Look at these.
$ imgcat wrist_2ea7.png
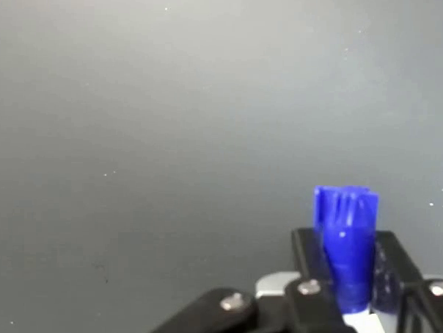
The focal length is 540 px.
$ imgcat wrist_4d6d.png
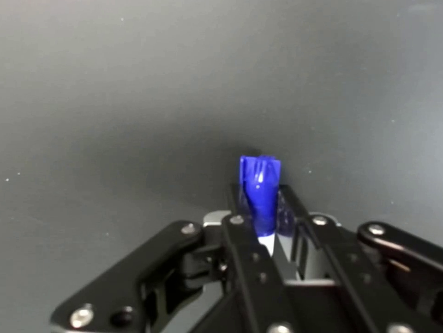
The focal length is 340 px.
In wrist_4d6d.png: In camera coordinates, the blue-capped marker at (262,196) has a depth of 163 mm.
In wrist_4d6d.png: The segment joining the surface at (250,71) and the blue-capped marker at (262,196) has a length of 59 mm.
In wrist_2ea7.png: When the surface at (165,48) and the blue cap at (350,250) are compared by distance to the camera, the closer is the blue cap at (350,250).
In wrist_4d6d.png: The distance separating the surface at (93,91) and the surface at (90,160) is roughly 36 mm.
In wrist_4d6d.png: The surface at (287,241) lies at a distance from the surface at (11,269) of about 158 mm.
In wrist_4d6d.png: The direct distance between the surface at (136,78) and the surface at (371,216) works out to 139 mm.
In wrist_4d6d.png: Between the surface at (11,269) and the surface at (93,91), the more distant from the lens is the surface at (11,269).
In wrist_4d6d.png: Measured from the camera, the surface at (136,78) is 161 mm away.
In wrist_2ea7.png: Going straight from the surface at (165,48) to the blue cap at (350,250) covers 283 mm.
